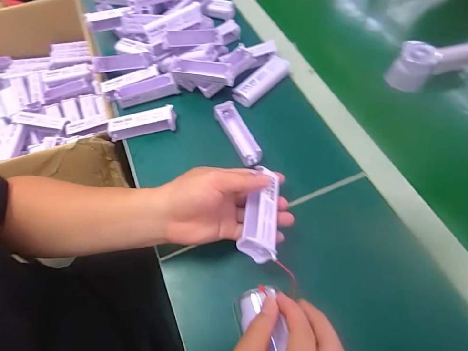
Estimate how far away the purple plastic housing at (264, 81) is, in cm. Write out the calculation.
Opposite edges: (236, 102), (286, 60)
True span ≈ 10.6 cm
Span in pixels = √((286 − 236)² + (102 − 60)²) = 65 px
Focal length ≈ 310 px
Depth = focal length × true span ÷ span in pixels = 310 × 10.6 ÷ 65 = 50.6 cm
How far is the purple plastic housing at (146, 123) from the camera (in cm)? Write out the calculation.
Opposite edges: (107, 129), (176, 116)
True span ≈ 11.1 cm
Span in pixels = √((176 − 107)² + (129 − 116)²) = 70 px
Depth = focal length × true span ÷ span in pixels = 310 × 11.1 ÷ 70 = 49.2 cm
